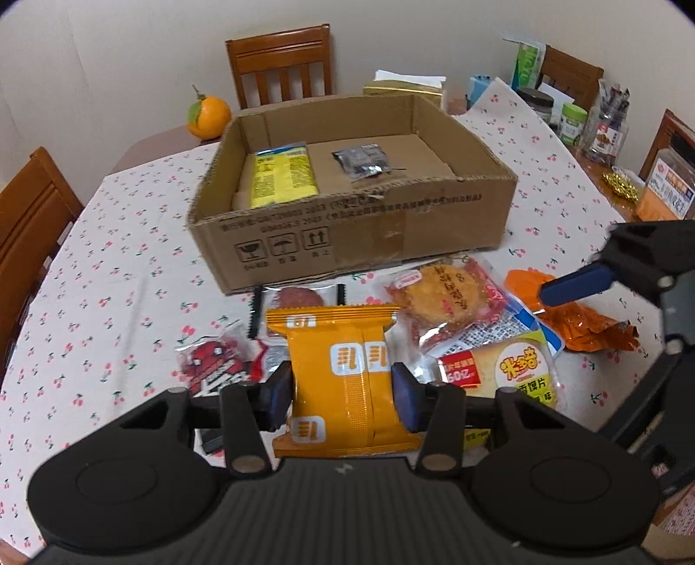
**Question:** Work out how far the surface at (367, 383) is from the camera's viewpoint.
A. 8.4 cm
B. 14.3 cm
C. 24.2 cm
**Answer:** B

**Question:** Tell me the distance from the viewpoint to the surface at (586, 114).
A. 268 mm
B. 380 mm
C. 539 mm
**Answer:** B

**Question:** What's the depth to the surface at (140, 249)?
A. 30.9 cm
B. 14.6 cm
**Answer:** A

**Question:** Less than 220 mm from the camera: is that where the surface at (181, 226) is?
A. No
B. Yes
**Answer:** A

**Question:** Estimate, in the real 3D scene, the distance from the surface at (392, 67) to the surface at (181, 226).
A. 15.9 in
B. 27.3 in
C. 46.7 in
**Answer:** C

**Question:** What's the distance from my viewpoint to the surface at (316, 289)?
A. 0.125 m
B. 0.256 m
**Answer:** B

